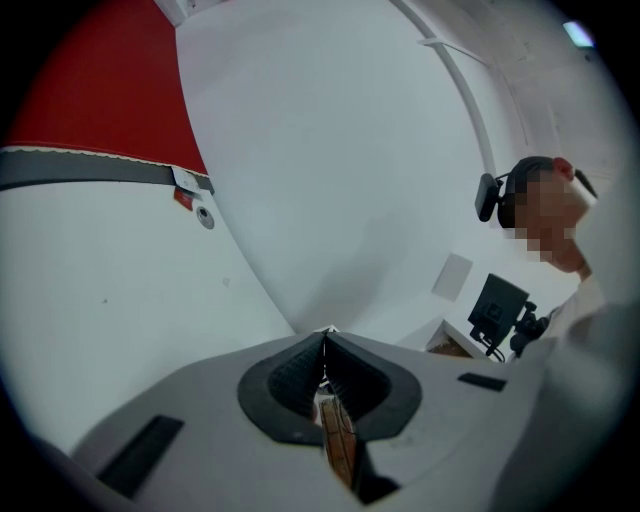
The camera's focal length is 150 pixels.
<question>Which of these is closer to the viewer: the spot at <350, 165> or the spot at <441, 216>?</question>
<answer>It's the spot at <350, 165>.</answer>
<question>Which of these is closer to the viewer: the spot at <192, 210> or the spot at <448, 221>?</question>
<answer>It's the spot at <192, 210>.</answer>
<question>Which of these is closer to the viewer: the spot at <438, 193> or the spot at <325, 116>?</question>
<answer>It's the spot at <325, 116>.</answer>
<question>How far is the spot at <394, 317> from me, looking through this camera?</question>
<answer>27.8 inches.</answer>
<question>Not the pixel distance, the real one: how far is the spot at <325, 116> from the spot at <438, 193>?</question>
<answer>Best guess: 23.4 inches.</answer>
